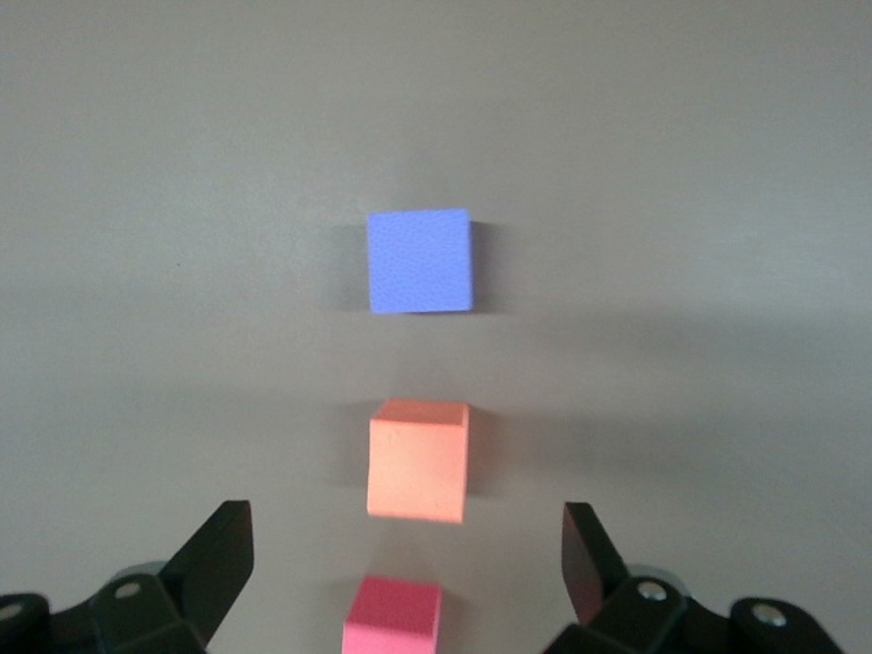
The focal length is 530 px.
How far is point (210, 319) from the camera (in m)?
0.394
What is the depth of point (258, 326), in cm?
39.2
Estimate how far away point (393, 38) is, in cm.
36.0
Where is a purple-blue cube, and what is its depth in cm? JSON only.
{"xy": [420, 259], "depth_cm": 31.7}
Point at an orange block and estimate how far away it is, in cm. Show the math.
Location: (417, 459)
Opposite edges: (368, 458), (467, 463)
Size in pixels = √((467 − 368)² + (463 − 458)²) = 99 px
Actual size ≈ 6.2 cm
Depth = focal length × actual size / size in pixels = 530 × 6.2 / 99 = 33.2 cm
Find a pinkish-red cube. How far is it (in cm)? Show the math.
Location: (394, 616)
Opposite edges: (348, 615), (439, 615)
Size in pixels = 439 − 348 = 91 px
Actual size ≈ 6.4 cm
Depth = focal length × actual size / size in pixels = 530 × 6.4 / 91 = 37.3 cm
